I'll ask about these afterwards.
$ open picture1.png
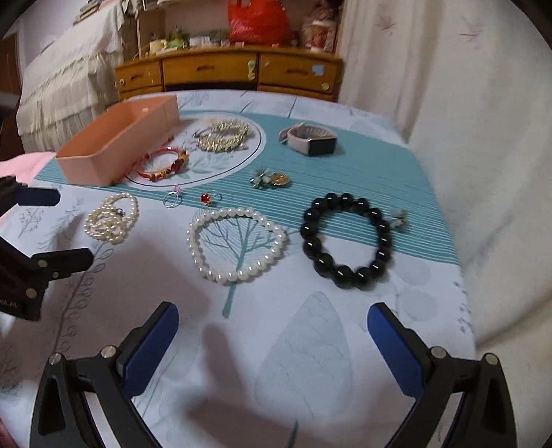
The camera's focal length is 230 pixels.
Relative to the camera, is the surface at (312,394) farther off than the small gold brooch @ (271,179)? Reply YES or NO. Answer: NO
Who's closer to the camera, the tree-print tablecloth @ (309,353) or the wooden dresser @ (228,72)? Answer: the tree-print tablecloth
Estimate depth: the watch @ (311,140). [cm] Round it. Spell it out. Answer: twenty-five centimetres
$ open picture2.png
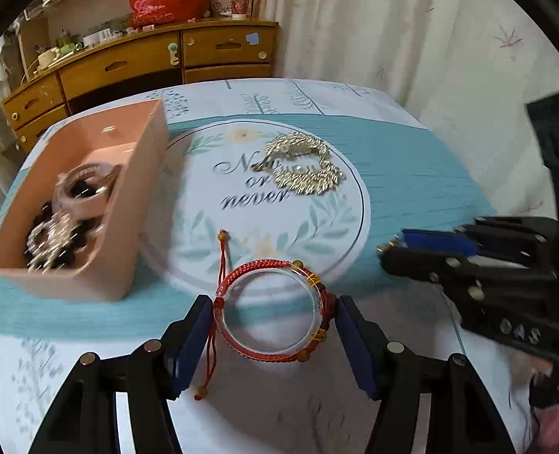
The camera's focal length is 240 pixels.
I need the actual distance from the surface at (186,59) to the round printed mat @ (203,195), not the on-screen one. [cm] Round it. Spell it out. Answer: seventy-nine centimetres
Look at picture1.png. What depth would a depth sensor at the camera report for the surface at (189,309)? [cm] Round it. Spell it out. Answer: thirteen centimetres
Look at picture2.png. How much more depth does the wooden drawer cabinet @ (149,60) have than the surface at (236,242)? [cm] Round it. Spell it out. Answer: forty-three centimetres
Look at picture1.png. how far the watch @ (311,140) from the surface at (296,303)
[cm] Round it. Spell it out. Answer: eighteen centimetres
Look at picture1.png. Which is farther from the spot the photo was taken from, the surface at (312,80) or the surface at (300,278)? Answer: the surface at (312,80)
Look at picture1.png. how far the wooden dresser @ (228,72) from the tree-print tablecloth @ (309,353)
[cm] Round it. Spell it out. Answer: one hundred seven centimetres
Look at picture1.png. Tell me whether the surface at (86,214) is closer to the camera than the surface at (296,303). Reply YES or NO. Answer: NO
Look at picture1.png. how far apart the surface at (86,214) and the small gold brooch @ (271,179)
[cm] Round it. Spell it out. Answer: twenty centimetres
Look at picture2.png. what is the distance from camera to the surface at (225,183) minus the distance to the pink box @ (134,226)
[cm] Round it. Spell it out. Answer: five centimetres
